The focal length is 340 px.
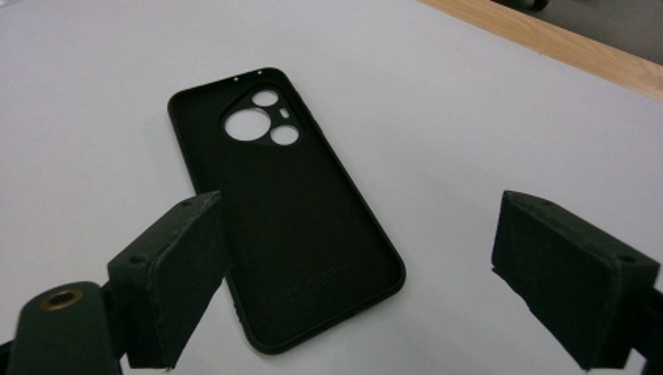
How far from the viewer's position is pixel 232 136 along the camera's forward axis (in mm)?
209

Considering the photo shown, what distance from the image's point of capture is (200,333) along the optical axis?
0.147m

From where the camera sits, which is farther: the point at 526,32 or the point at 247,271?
the point at 526,32

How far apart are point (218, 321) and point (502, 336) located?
0.421 ft

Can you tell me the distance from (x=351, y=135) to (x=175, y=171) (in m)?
0.106

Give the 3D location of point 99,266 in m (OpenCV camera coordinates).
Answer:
(-0.111, 0.037, 0.161)

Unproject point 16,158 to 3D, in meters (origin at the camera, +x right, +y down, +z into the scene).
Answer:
(-0.179, -0.017, 0.192)

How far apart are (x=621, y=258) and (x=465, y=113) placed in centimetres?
18.3

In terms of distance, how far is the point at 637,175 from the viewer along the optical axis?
0.207 m

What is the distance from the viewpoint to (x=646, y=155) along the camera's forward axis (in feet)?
0.710

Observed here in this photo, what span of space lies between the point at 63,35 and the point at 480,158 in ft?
1.028

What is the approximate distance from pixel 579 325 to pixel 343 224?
11.8cm

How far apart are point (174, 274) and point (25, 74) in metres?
0.254

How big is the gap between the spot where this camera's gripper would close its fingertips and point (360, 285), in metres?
0.063

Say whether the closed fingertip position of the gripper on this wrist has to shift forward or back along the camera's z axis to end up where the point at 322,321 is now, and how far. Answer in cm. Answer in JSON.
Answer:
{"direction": "forward", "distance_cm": 3.8}

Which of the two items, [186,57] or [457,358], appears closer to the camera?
[457,358]

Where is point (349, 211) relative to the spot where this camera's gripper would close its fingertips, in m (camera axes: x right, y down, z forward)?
(0.001, 0.004, 0.071)

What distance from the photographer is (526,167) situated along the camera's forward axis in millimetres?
207

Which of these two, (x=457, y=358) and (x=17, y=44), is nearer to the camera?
(x=457, y=358)

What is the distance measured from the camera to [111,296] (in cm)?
6.6

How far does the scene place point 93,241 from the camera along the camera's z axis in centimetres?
16.8

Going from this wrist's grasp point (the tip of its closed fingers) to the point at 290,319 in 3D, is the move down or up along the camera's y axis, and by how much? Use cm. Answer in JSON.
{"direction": "down", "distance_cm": 5.1}

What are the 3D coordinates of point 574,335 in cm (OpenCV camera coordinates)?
(5.2, 3.1, 7.1)

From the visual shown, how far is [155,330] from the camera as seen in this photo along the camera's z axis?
6.5 cm

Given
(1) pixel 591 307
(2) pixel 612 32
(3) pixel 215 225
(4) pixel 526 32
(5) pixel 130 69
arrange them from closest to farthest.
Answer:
(1) pixel 591 307 → (3) pixel 215 225 → (5) pixel 130 69 → (4) pixel 526 32 → (2) pixel 612 32

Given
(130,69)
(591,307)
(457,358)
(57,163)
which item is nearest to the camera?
(591,307)

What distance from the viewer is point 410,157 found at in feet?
0.680
